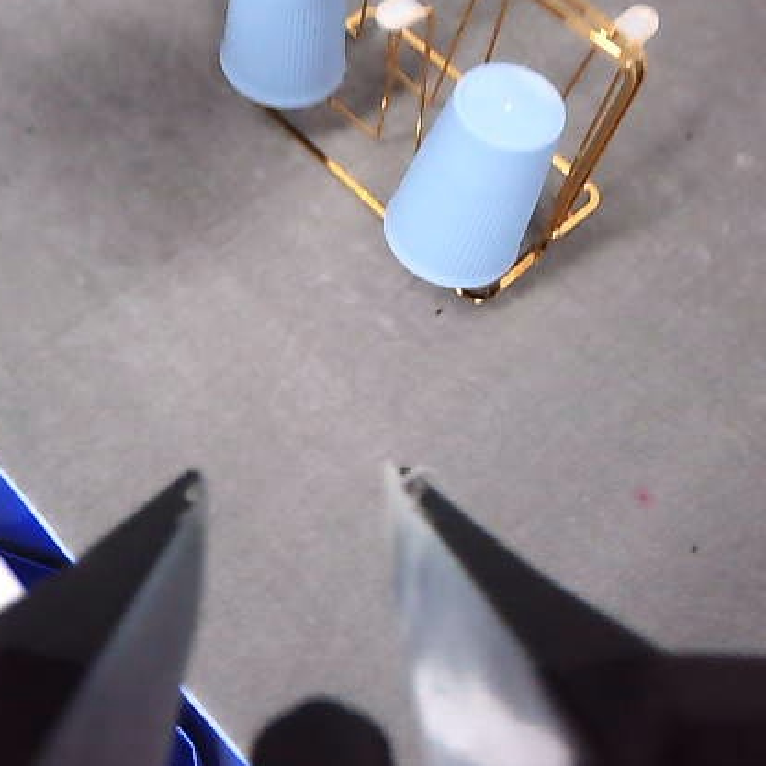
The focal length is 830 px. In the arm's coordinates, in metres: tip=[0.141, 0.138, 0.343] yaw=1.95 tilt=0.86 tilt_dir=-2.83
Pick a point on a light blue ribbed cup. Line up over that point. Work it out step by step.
Light blue ribbed cup: at (281, 56)
Spot straight below the gripper: (249, 700)
Error right in the image: about 0.002 m
Error up in the image: about 0.340 m
Image right, in the arm's axes = (cos(yaw), sin(yaw)) = (cos(1.95), sin(1.95)) = (-0.370, 0.929)
Image up, in the arm's axes = (-sin(yaw), cos(yaw)) = (-0.929, -0.370)
Move = error right * image right + error up * image up = 0.002 * (-0.370, 0.929) + 0.340 * (-0.929, -0.370) = (-0.317, -0.124) m
Goal = tip + move = (0.141, 0.138) + (-0.317, -0.124) = (-0.176, 0.014) m
Distance to move = sqrt((-0.317)^2 + (-0.124)^2) = 0.340 m
Lined up before moving (within 0.02 m)? 0.340 >= 0.02, so no
